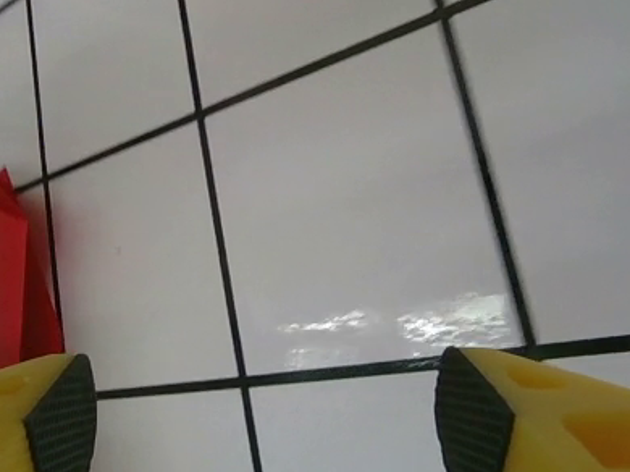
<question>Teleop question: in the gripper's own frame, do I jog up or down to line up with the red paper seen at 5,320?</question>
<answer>Down</answer>
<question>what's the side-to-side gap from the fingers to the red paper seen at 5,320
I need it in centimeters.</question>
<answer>Left: 11.8 cm</answer>
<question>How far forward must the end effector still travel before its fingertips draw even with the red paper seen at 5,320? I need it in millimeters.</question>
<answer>~162 mm</answer>
